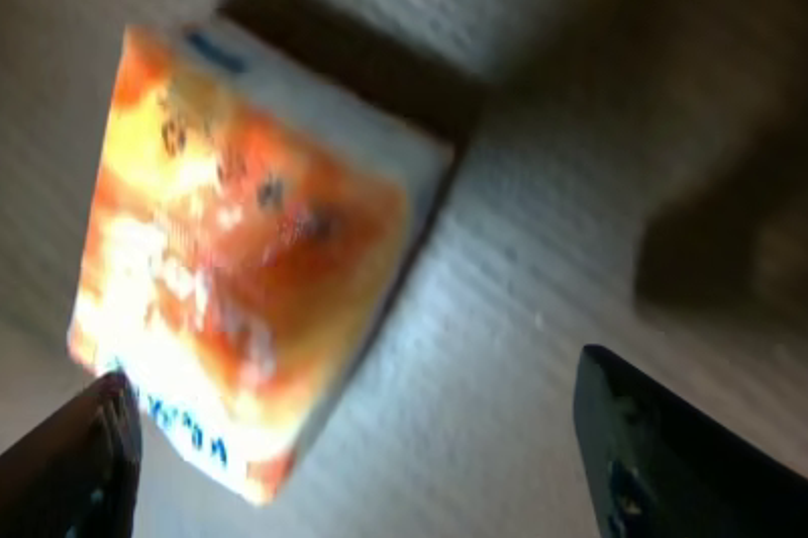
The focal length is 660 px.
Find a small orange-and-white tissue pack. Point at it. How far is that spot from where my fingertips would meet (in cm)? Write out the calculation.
Where the fingertips would meet: pixel (334, 415), depth ≈ 9.5 cm
Small orange-and-white tissue pack: pixel (267, 187), depth ≈ 9.2 cm
Ahead = object depth − fingertip depth = 9.2 − 9.5 = -0.3 cm
Right of the fingertips ≈ -0.9 cm
Down from the fingertips ≈ -3.3 cm
Total distance = √(ahead² + right² + down²) = √((-0.3)² + (-0.9)² + (-3.3)²) = 3.4 cm
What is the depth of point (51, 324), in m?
0.171
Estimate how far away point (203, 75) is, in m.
0.095
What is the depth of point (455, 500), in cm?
13.5
